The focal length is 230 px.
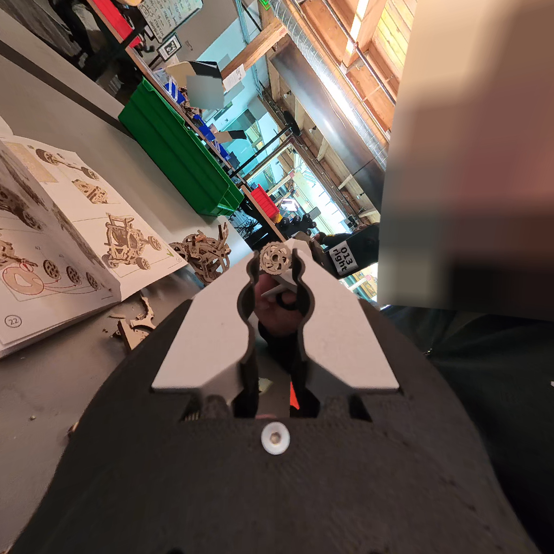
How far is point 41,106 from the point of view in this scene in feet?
0.93

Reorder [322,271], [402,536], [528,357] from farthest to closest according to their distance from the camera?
[528,357] > [322,271] > [402,536]

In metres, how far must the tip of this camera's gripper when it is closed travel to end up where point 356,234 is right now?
0.18

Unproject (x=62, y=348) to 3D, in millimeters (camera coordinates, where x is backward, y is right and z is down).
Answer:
(-134, -124, 42)

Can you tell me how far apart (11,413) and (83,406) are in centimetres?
2.8

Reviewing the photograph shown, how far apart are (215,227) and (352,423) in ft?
2.01

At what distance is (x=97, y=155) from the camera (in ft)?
1.06

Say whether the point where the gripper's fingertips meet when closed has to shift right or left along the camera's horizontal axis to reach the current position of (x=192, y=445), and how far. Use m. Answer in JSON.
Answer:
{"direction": "left", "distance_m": 0.018}

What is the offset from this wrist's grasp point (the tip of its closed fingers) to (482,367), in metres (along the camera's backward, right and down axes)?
(-0.068, 0.195, 0.101)

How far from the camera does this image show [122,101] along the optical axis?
222.3 cm

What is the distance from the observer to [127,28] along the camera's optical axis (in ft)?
5.95

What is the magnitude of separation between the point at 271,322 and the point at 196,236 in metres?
0.15

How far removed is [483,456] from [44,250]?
222 millimetres

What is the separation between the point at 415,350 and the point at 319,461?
0.151 feet

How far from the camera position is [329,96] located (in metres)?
3.89

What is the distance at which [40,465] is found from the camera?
0.10 metres

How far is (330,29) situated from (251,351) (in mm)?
5225

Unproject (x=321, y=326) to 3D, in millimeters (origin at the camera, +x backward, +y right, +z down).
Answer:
(-82, 16, 17)

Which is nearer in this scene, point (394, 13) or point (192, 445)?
point (192, 445)

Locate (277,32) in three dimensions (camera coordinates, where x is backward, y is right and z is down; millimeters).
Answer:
(-3676, 11, -3863)

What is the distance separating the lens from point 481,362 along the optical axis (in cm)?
22.7

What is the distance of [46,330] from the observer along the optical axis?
0.404 ft

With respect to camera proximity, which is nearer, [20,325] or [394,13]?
[20,325]

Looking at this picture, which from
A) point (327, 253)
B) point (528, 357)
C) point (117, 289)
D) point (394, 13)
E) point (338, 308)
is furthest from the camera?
point (394, 13)

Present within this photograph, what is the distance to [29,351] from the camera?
121mm

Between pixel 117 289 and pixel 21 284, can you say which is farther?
pixel 117 289

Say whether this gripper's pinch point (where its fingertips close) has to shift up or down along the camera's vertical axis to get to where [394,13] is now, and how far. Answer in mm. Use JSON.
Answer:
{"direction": "up", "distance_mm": 3204}
